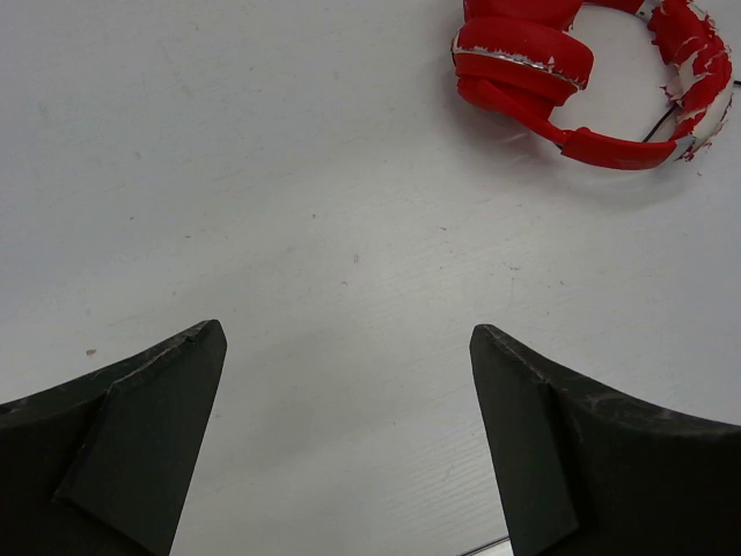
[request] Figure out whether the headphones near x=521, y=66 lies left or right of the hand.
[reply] right
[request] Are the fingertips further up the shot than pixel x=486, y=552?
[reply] yes
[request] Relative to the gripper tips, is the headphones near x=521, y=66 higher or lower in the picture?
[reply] higher
